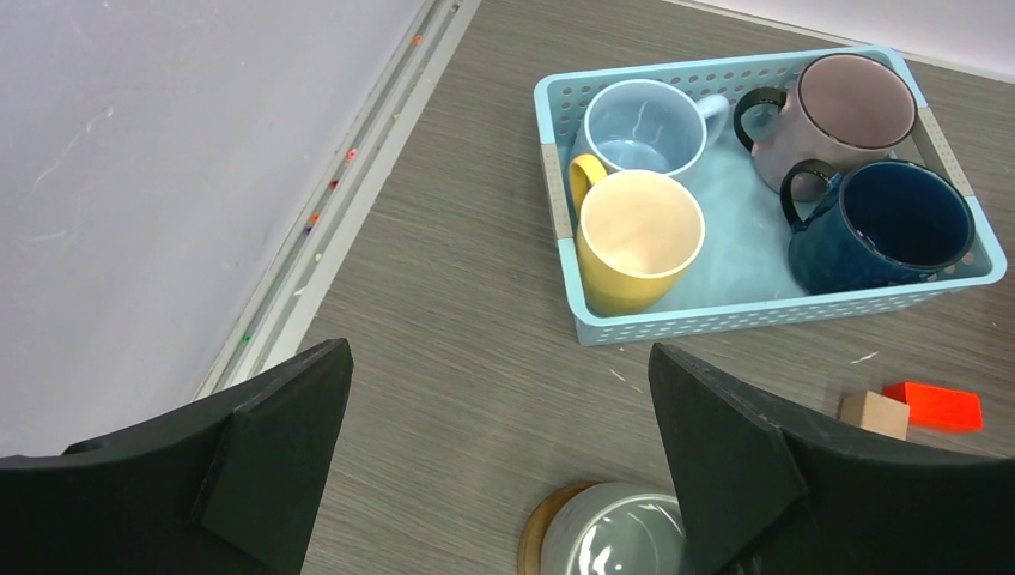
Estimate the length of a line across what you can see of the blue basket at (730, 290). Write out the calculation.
Real size ≈ 29.7 cm
Opposite edges: (551, 213), (958, 165)
Size in the image = √((958 − 551)² + (213 − 165)²) = 410 px
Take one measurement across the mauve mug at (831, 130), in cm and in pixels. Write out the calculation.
Real size ≈ 8.2 cm
Opposite edges: (803, 71), (850, 168)
Size in the image = √((850 − 803)² + (168 − 71)²) = 108 px
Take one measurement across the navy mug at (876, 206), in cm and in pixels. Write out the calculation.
Real size ≈ 9.1 cm
Opposite edges: (871, 163), (886, 286)
Size in the image = √((886 − 871)² + (286 − 163)²) = 124 px
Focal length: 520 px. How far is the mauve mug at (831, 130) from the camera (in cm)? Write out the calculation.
Depth = focal length × real size ÷ size in the image = 520 × 8.2 ÷ 108 = 39.5 cm
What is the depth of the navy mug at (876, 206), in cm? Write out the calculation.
Depth = focal length × real size ÷ size in the image = 520 × 9.1 ÷ 124 = 38.2 cm
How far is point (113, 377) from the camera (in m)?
0.361
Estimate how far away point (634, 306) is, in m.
0.361
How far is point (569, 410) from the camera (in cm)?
39.2
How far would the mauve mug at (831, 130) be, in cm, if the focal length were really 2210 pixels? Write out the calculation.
Depth = focal length × real size ÷ size in the image = 2210 × 8.2 ÷ 108 = 167.8 cm
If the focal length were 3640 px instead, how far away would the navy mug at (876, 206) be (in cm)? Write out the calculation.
Depth = focal length × real size ÷ size in the image = 3640 × 9.1 ÷ 124 = 267.1 cm
